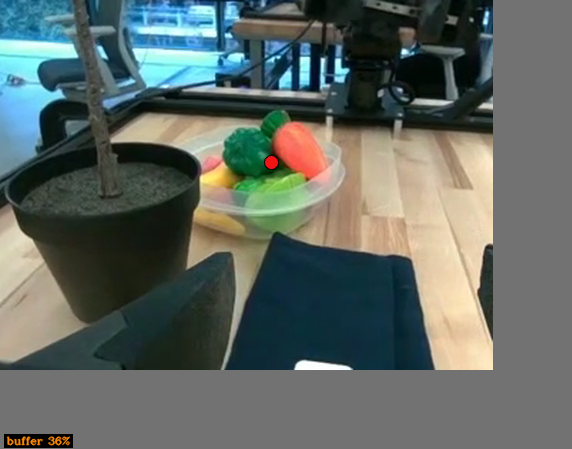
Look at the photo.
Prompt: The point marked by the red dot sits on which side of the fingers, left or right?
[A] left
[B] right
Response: [A] left

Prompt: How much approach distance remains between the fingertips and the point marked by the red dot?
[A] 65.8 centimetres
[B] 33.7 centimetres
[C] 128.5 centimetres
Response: [B] 33.7 centimetres

